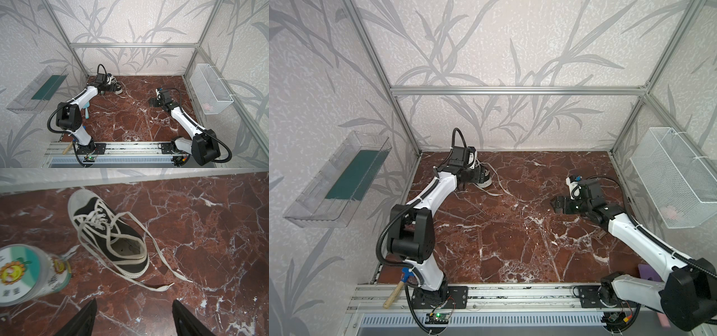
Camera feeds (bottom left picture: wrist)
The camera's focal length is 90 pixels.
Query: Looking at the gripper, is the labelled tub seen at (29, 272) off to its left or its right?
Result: Left, I think.
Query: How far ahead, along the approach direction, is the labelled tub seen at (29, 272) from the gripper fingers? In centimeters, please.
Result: Roughly 5.3 cm.
